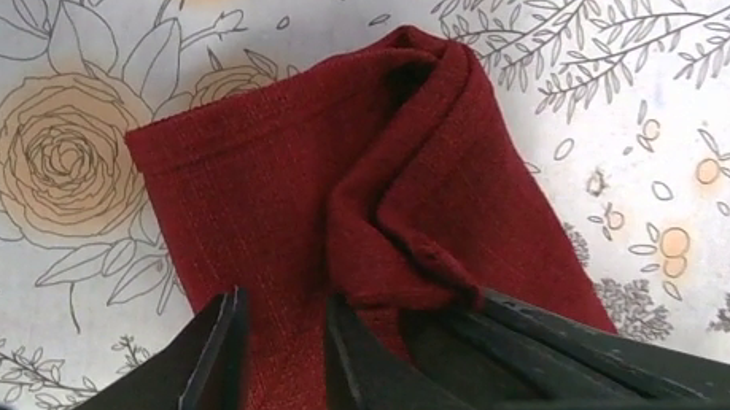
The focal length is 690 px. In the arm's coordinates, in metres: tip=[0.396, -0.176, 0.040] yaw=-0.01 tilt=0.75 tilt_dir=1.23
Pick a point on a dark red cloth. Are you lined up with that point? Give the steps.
Dark red cloth: pixel (341, 183)
Where the gripper would land if lowered straight down: (273, 293)
Gap right in the picture ≈ 0.015 m
Gap up in the picture ≈ 0.025 m
Picture right, in the arm's axes = (cos(yaw), sin(yaw)) = (cos(-0.01), sin(-0.01)) = (1.000, -0.010)
Picture up, in the arm's axes = (-sin(yaw), cos(yaw)) = (0.010, 1.000)
Move = gap right × picture right + gap up × picture up = 0.015 × (1.000, -0.010) + 0.025 × (0.010, 1.000) = (0.015, 0.025) m
Goal = tip + move = (0.396, -0.176) + (0.015, 0.025) = (0.411, -0.151) m
Length of the move = √(0.015² + 0.025²) = 0.029 m
Lined up (within 0.02 m)? 0.029 ≥ 0.02, so no
